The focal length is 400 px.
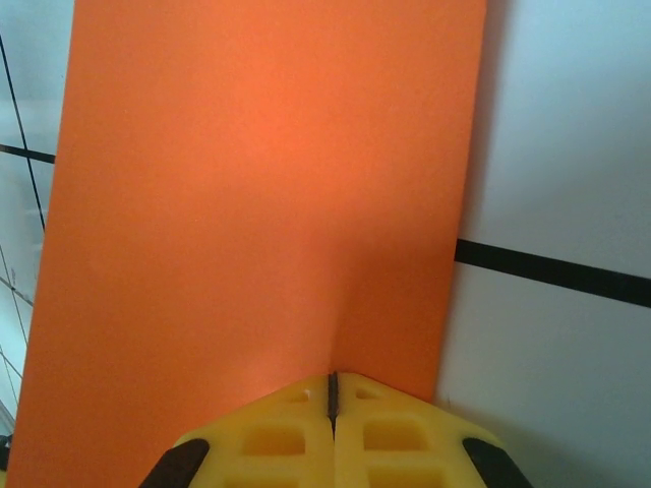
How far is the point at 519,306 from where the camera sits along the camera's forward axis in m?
0.064

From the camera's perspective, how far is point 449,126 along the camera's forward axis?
0.063m

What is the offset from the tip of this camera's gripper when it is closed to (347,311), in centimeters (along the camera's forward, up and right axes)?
(-1.0, 2.1, 0.3)

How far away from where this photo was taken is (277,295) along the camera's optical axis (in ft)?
0.302

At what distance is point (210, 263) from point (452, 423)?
0.215 feet

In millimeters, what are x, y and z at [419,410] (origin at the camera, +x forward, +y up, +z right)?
(72, -29, 17)

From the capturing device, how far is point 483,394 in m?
0.072

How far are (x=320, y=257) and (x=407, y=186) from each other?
2.4 centimetres

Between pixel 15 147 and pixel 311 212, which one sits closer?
pixel 311 212

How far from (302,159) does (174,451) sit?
2.21 inches

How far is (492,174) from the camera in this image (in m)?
0.061

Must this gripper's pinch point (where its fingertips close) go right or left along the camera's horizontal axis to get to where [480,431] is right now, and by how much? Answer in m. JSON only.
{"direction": "right", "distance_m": 0.023}

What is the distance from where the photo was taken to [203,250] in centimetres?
10.1

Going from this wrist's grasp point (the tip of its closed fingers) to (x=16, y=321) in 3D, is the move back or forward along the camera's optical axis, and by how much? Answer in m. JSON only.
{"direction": "forward", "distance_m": 0.207}

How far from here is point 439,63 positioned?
0.062m

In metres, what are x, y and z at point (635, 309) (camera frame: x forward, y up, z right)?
(0.054, -0.008, 0.042)

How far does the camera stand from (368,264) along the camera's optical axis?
3.06 inches

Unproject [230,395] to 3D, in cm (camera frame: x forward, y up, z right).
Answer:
(10.6, -3.9, -2.5)

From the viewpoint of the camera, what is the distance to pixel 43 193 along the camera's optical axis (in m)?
0.190

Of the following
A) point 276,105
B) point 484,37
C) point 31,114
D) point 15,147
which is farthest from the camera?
point 15,147

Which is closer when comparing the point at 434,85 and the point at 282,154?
the point at 434,85

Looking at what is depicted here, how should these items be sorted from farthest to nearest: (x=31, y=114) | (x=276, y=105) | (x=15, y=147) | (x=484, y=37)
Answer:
(x=15, y=147) > (x=31, y=114) > (x=276, y=105) > (x=484, y=37)

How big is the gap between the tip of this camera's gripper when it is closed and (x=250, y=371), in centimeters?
2.3

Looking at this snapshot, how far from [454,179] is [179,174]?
0.067 metres

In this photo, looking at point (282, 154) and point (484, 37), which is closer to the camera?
point (484, 37)

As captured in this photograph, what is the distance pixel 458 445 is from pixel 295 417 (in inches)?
1.08
